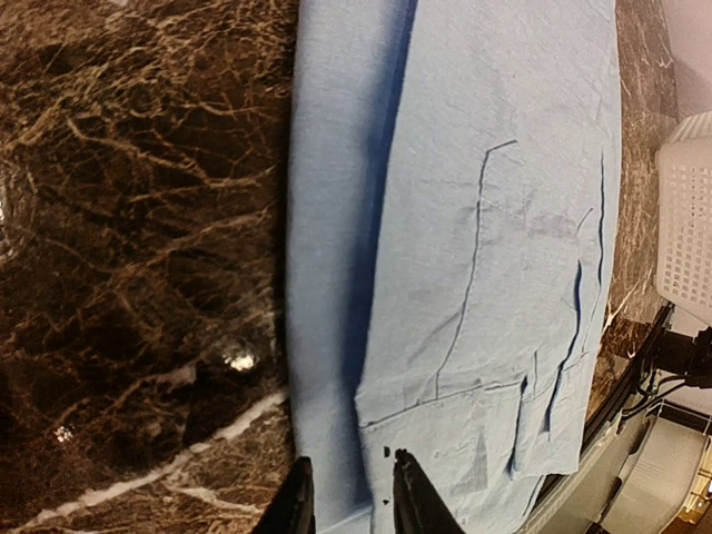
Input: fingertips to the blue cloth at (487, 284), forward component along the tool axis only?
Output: about 8.0 centimetres
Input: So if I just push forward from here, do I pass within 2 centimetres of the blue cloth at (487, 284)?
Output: nope
